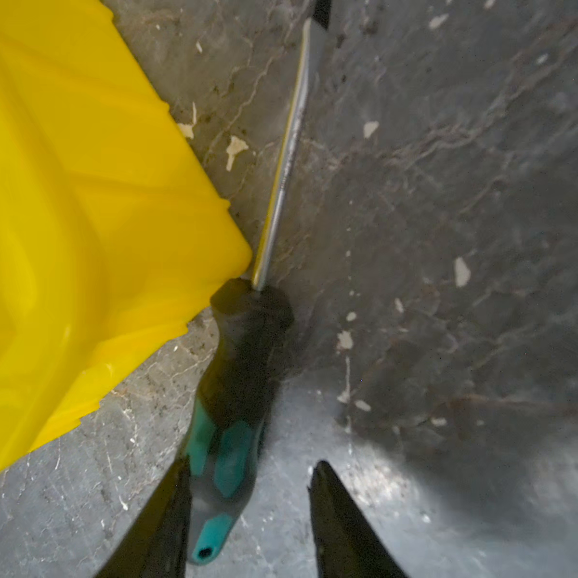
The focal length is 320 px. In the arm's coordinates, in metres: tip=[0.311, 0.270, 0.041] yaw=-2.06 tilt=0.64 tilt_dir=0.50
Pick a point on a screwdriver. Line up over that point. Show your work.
Screwdriver: pixel (230, 476)
Going straight down, the gripper lands at: (293, 425)
Gap right in the picture ~ -0.010 m
Gap up in the picture ~ -0.007 m
Picture right, in the arm's axes = (cos(yaw), sin(yaw)) = (cos(-2.06), sin(-2.06)) = (-0.470, -0.883)
Picture up, in the arm's axes = (-sin(yaw), cos(yaw)) = (0.883, -0.470)
Move = gap right * picture right + gap up * picture up = -0.010 * (-0.470, -0.883) + (-0.007) * (0.883, -0.470) = (-0.001, 0.012) m
Goal = tip + move = (0.311, 0.270) + (-0.001, 0.012) = (0.310, 0.282) m
Length of the move = sqrt((-0.001)**2 + 0.012**2) = 0.012 m
Lined up to begin with (within 0.02 m)? 0.012 < 0.02, so yes
